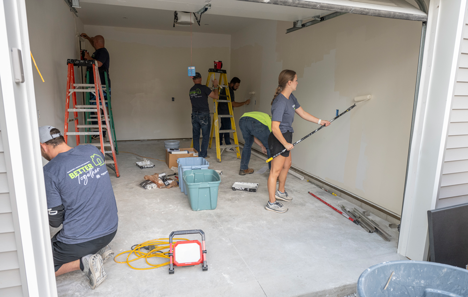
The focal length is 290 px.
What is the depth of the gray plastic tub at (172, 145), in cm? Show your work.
Edges: (164, 144), (179, 144)
Actual size ≈ 26.2 cm
Size in the image = 179 - 164 = 15 px
Distance = focal length · actual size / size in the image = 290 · 26.2 / 15 = 506.5 cm
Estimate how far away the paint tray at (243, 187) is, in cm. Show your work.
Edges: (232, 186), (257, 187)
Actual size ≈ 33.4 cm
Size in the image = √((257 - 232)² + (187 - 186)²) = 25 px
Distance = focal length · actual size / size in the image = 290 · 33.4 / 25 = 387.4 cm
